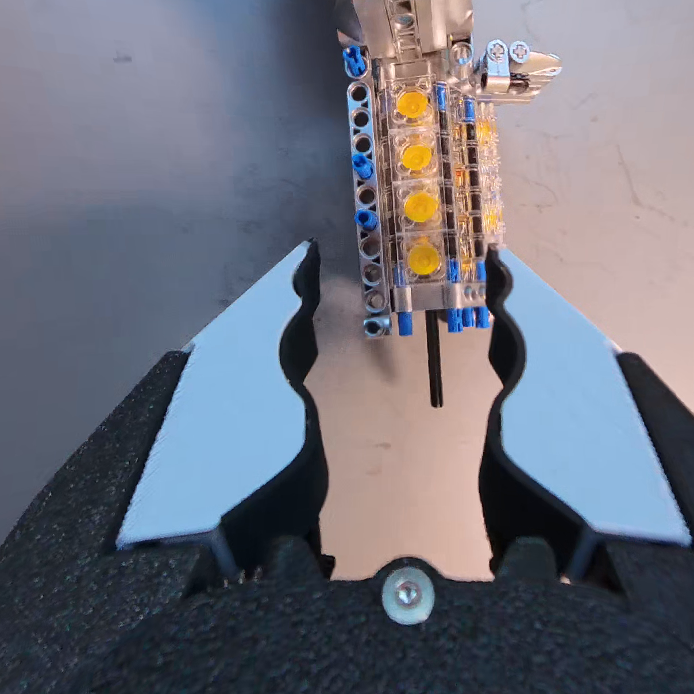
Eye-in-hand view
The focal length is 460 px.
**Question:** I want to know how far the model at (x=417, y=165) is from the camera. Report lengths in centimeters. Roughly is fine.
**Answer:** about 13 centimeters

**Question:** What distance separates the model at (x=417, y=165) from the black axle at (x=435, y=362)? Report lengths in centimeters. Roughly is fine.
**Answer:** about 7 centimeters

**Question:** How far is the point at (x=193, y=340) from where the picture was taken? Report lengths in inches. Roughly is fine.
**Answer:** about 4 inches

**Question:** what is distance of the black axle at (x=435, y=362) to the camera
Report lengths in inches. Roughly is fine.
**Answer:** about 7 inches

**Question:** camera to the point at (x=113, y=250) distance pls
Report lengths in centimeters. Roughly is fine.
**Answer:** about 17 centimeters

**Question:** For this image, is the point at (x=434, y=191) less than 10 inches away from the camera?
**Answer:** yes

